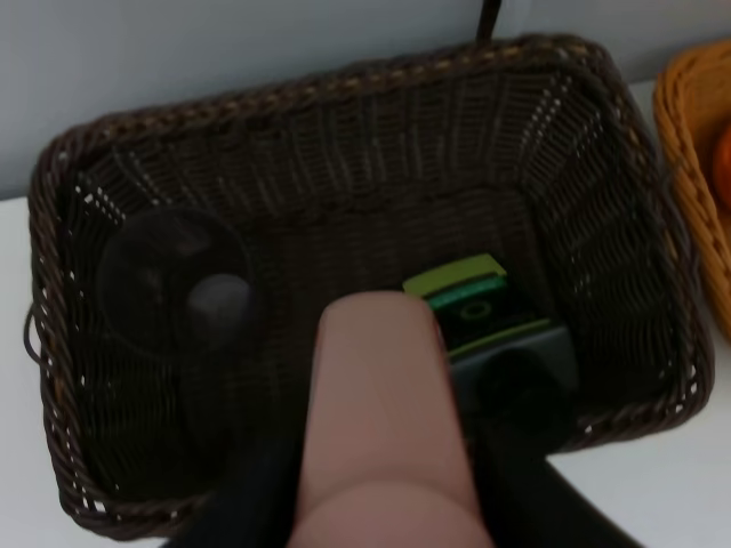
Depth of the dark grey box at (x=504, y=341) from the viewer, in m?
~0.352 m

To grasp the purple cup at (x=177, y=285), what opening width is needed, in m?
~0.092 m

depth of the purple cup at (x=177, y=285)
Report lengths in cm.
~44.3 cm

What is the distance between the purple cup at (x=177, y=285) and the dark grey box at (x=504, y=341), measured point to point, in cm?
~21.2 cm

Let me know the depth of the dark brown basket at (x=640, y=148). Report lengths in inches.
~13.7 in

